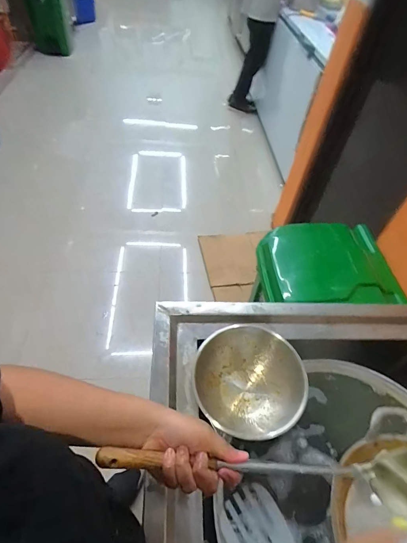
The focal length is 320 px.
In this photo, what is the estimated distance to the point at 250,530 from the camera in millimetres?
479

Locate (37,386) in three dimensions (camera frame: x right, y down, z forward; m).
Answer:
(-0.192, 0.134, 0.369)

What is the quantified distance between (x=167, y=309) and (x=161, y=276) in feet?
5.233

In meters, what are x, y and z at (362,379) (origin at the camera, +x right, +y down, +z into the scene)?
(0.326, 0.220, 0.642)

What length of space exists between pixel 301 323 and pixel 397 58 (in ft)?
3.907

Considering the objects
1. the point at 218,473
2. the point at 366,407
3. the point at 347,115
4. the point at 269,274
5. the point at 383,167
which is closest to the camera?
the point at 218,473

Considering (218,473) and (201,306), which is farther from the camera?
(201,306)

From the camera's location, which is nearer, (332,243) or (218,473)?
(218,473)

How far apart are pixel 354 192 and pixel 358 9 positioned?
2.502ft

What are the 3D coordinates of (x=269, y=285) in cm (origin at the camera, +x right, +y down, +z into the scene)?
(18.5, 4.0, 87.7)

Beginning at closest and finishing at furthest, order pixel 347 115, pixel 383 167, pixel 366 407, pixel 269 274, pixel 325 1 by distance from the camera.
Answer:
pixel 366 407 < pixel 269 274 < pixel 347 115 < pixel 383 167 < pixel 325 1

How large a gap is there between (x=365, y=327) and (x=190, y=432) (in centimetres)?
46.6

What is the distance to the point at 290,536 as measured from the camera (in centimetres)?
47.4

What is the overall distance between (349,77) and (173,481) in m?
1.433

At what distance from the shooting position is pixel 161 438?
1.191 ft

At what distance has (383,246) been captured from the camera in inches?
37.32

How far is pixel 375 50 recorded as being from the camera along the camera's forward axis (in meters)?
1.141

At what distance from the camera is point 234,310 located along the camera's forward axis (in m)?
0.644

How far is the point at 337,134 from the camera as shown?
4.590 feet

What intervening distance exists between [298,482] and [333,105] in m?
1.371

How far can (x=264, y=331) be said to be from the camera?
0.601m

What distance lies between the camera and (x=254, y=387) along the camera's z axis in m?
0.597

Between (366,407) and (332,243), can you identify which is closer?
(366,407)
